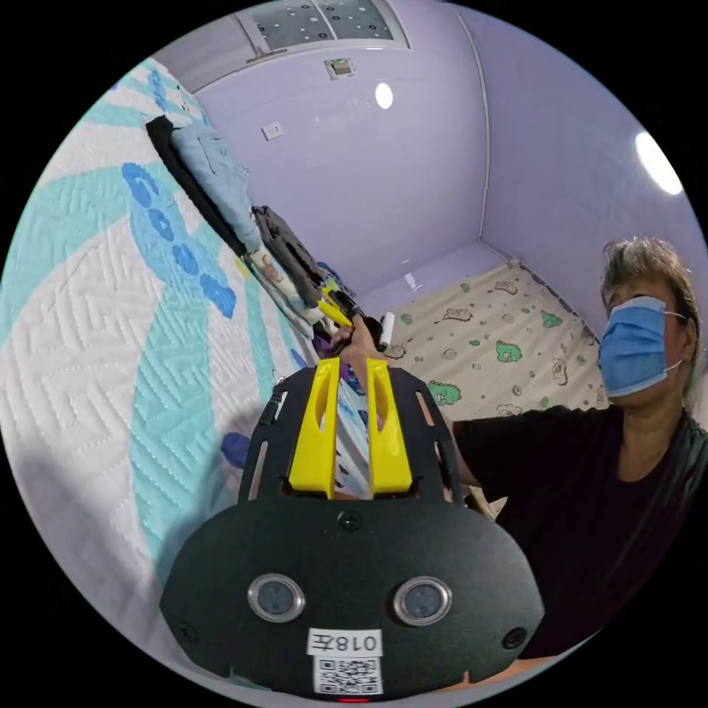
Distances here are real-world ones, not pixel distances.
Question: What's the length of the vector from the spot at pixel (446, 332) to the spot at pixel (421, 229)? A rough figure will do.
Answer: 4 feet

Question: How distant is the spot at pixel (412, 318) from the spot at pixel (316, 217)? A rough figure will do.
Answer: 4 feet

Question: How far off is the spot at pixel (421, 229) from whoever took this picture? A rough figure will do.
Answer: 7 feet

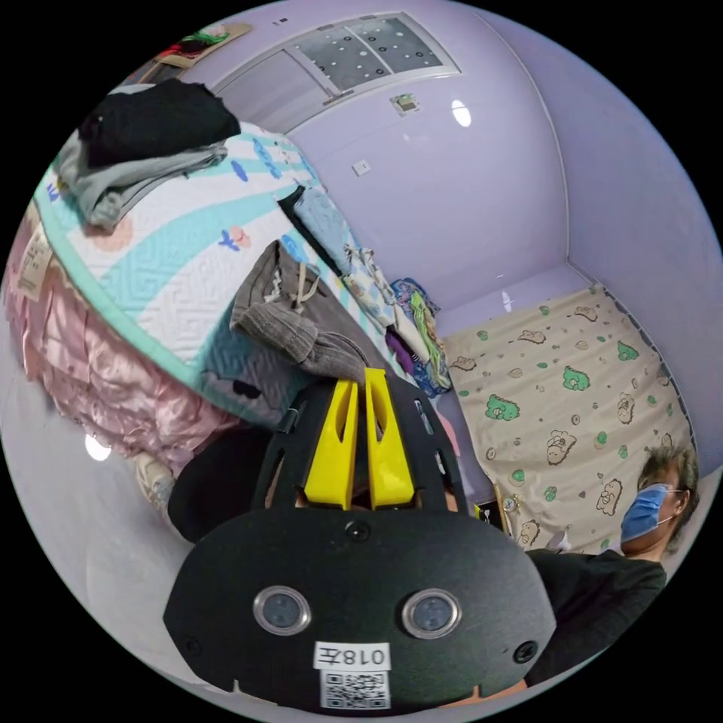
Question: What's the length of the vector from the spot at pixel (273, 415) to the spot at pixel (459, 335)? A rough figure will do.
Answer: 8 feet

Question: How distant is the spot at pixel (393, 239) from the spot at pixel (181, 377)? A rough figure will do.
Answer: 7 feet

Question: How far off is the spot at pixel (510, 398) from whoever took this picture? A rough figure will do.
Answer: 5 feet

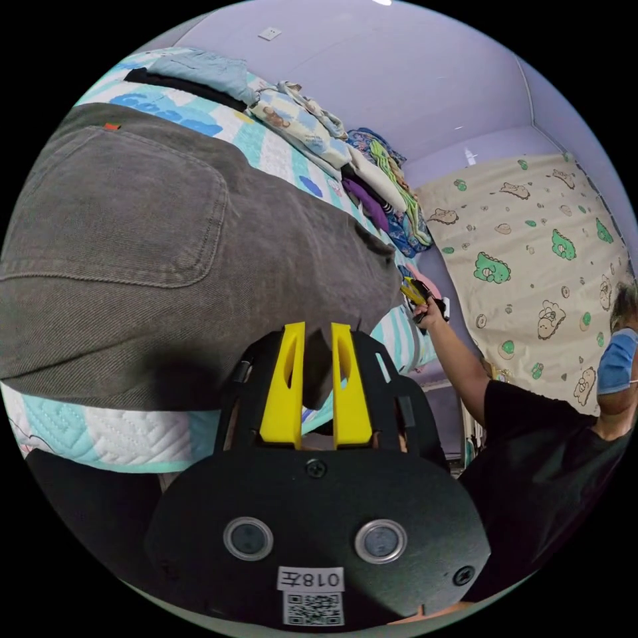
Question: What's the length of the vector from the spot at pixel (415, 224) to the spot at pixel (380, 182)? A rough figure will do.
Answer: 2 feet

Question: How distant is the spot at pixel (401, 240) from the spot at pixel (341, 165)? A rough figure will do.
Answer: 3 feet

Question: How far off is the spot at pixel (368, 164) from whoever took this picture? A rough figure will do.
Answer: 2 feet

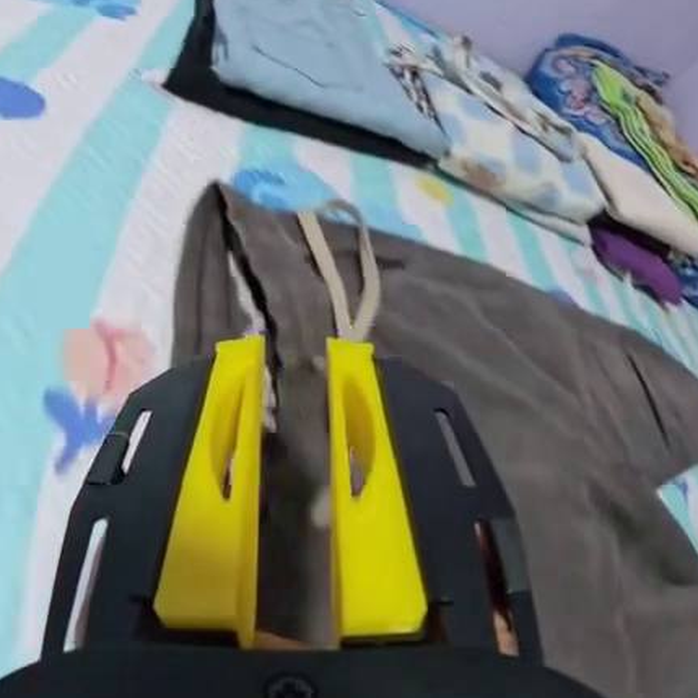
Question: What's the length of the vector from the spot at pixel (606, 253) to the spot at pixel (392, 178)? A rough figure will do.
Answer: 2 feet

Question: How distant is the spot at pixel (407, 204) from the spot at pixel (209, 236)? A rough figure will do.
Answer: 1 foot

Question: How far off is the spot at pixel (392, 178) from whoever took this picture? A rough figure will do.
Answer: 2 feet

